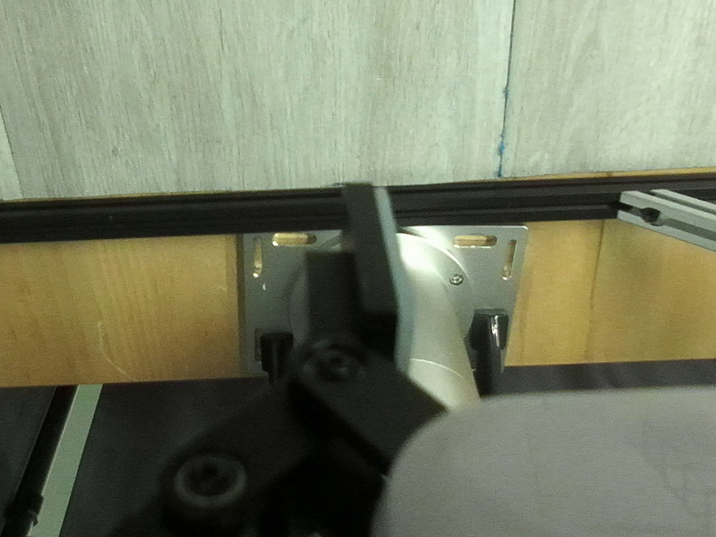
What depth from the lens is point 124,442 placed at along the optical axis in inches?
31.94

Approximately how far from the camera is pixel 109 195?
0.501 metres

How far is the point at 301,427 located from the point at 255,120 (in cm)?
39.5

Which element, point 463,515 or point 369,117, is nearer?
point 463,515

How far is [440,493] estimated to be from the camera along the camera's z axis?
0.249ft

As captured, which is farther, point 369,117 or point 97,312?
point 97,312

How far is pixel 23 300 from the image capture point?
544 mm

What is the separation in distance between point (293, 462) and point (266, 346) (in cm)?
47.0

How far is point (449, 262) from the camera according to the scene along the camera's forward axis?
0.531 metres

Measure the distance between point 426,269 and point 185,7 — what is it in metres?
0.213

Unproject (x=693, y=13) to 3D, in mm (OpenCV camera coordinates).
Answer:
(190, -146, 462)

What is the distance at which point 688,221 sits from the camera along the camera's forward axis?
0.484 m

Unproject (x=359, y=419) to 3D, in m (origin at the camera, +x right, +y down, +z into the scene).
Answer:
(0.000, 0.018, 0.099)

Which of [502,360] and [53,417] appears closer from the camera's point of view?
[502,360]

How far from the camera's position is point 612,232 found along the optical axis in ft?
1.771

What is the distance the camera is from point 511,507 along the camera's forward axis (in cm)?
7.5

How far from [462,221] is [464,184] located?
2.5 centimetres

